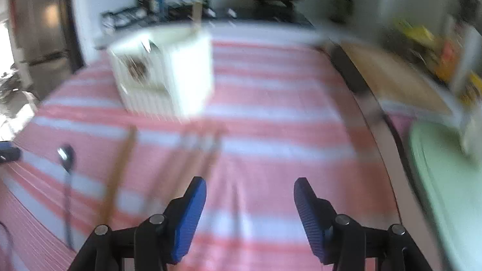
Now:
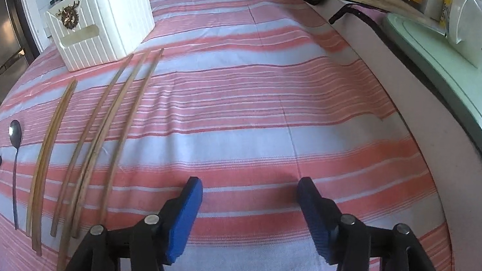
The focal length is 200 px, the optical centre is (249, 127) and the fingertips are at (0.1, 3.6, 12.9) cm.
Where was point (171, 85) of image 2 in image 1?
[235, 171]
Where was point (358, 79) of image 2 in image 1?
[376, 182]
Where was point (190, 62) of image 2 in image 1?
[251, 150]
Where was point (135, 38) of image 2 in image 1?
[197, 104]
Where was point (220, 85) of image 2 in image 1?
[275, 178]
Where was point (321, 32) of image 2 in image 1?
[356, 126]
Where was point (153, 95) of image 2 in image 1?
[220, 175]
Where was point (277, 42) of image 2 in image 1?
[321, 138]
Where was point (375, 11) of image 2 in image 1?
[403, 119]
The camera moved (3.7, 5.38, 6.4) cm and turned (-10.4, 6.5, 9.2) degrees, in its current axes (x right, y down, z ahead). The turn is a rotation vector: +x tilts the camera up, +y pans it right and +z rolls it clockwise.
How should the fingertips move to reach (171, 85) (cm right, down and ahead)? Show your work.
Match in image 1: (235, 171)
Lens distortion: small
Without the rotation = (235, 171) rotated by (10.4, -6.5, -9.2) degrees = (217, 138)
Shift in y = 138 − 85 = 53 px
Pixels from centre = 138 − 127 = 11 px
Depth = (focal length × move down − pixels from centre × move ahead) / shift = (200 × 5.38 − 11 × 6.4) / 53 = (1076 − 70.4) / 53 = 1005.6 / 53 = 19.0 cm
Right of the camera ≈ -8.0 cm
Down from the camera ≈ -4.2 cm
From the fingertips = (right, down, depth) − fingertips = (-8.0, -4.2, 19.0) − (0.1, 3.6, 12.9) = (-8.1, -7.8, 6.1) cm
Is that point where the fingertips would close? no
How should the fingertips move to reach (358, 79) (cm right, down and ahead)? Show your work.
Match in image 1: (376, 182)
Lens distortion: too large to triangulate
Depth ≈ 17.9 cm
Right of the camera ≈ 11.1 cm
Down from the camera ≈ -4.9 cm
From the fingertips = (right, down, depth) − fingertips = (11.1, -4.9, 17.9) − (0.1, 3.6, 12.9) = (11.0, -8.5, 5.0) cm
Is that point where the fingertips would close? no
